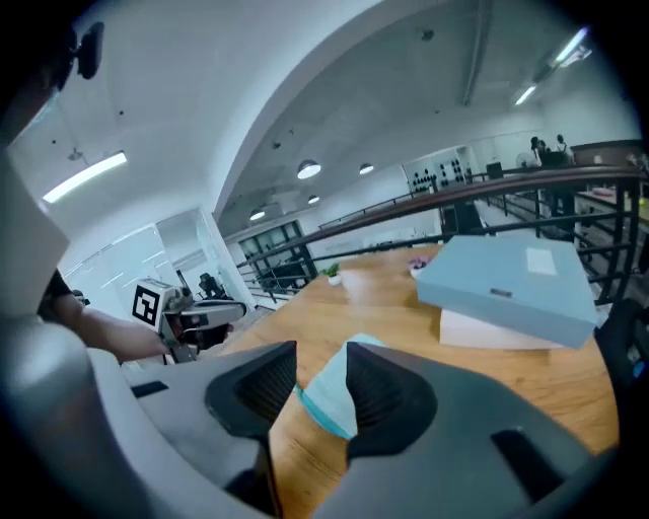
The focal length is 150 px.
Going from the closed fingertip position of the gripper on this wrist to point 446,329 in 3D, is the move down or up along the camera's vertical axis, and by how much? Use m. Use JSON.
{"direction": "down", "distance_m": 0.067}

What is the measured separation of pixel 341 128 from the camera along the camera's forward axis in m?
3.381

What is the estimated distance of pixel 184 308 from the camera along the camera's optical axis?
205mm

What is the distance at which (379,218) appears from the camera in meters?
0.878

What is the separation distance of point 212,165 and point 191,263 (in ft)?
11.812

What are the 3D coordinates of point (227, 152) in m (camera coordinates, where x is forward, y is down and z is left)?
(1.427, -1.357, 1.158)

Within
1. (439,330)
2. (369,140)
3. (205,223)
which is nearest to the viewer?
(439,330)

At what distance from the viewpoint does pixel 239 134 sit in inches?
45.84

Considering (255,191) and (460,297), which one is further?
(255,191)

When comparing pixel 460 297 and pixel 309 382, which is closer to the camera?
pixel 460 297

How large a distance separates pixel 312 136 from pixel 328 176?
9.106 ft

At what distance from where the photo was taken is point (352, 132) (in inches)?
146.68

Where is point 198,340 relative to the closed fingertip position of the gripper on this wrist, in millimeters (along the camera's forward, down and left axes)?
(106, 82, 217)

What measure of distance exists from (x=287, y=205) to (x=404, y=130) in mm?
4890

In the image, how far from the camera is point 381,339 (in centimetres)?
33.1

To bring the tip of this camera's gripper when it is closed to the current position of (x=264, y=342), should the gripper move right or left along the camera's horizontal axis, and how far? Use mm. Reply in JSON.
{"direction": "left", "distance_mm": 204}

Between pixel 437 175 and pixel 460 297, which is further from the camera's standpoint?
pixel 437 175

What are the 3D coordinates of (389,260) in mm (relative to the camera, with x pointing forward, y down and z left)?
(713, -24, -322)

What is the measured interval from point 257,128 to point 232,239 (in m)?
4.708

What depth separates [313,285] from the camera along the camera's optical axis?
2.659ft

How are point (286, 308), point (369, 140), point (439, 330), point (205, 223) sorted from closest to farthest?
point (439, 330)
point (286, 308)
point (205, 223)
point (369, 140)

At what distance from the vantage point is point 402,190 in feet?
17.508

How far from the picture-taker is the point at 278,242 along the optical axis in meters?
6.752

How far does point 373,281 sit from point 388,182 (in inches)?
250.50

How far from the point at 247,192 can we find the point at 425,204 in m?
5.816

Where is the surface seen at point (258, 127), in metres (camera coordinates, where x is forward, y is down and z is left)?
(1.072, -1.276, 0.607)

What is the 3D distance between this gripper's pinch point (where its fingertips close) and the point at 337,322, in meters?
0.370
